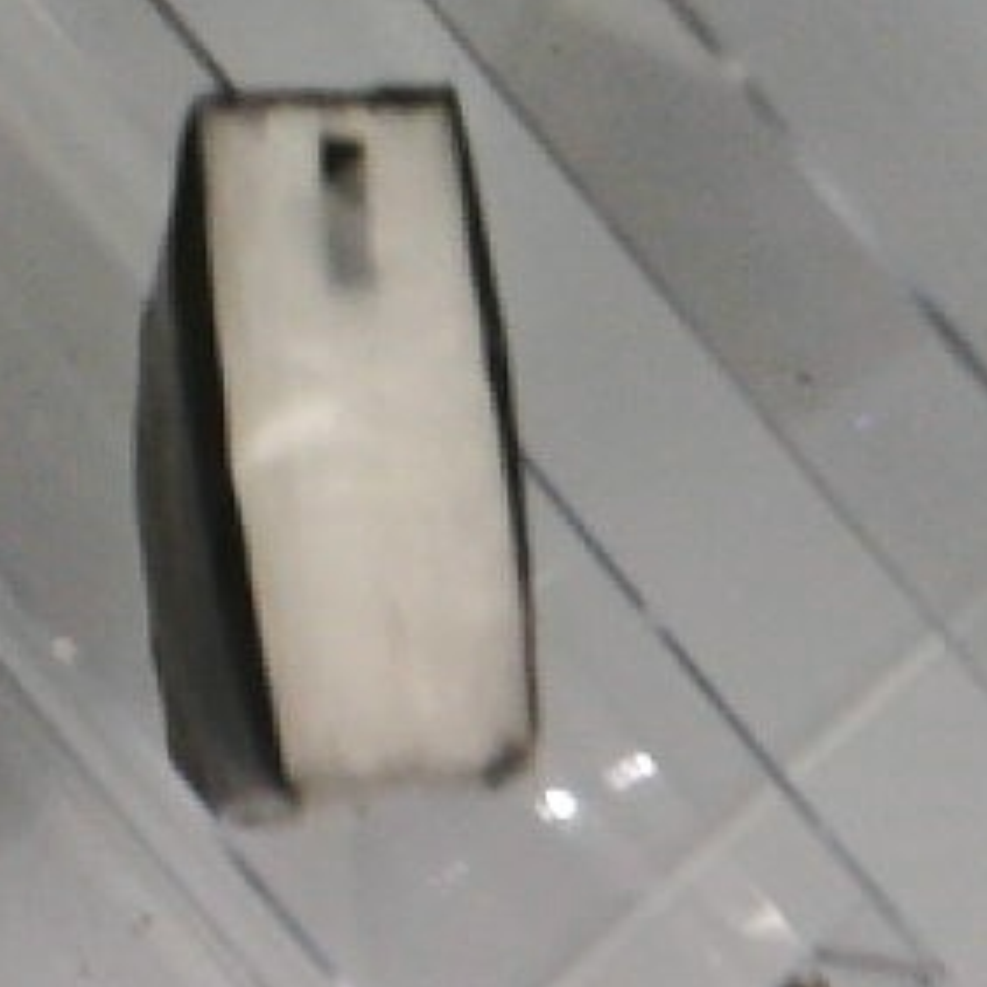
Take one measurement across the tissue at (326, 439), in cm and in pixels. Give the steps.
True size ≈ 5.9 cm
Endpoints: (293, 89), (360, 796)
Size in pixels = √((360 − 293)² + (796 − 89)²) = 710 px
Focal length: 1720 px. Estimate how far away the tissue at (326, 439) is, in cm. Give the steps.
Distance from the camera = focal length × true size ÷ size in pixels = 1720 × 5.9 ÷ 710 = 14.3 cm
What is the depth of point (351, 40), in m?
0.303
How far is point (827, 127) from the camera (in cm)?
31.7
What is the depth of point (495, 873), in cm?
29.3
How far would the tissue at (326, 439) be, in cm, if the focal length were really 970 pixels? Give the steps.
Distance from the camera = focal length × true size ÷ size in pixels = 970 × 5.9 ÷ 710 = 8.1 cm
